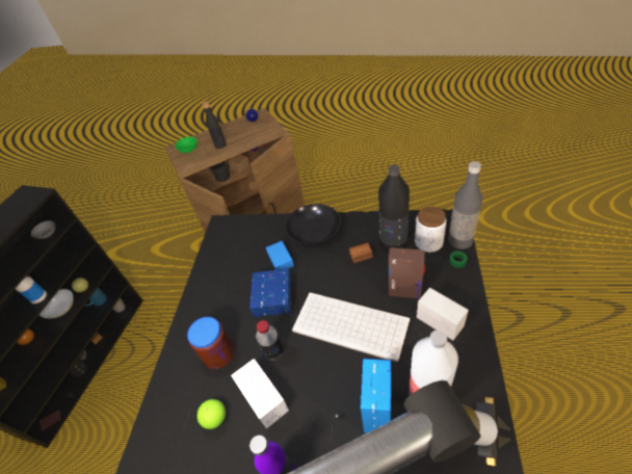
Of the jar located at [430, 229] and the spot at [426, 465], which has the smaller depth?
The spot at [426, 465].
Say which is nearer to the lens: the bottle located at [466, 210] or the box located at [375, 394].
The box, I think.
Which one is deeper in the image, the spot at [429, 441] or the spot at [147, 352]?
The more distant is the spot at [147, 352].
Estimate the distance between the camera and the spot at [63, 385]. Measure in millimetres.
Roughly 2024 mm.
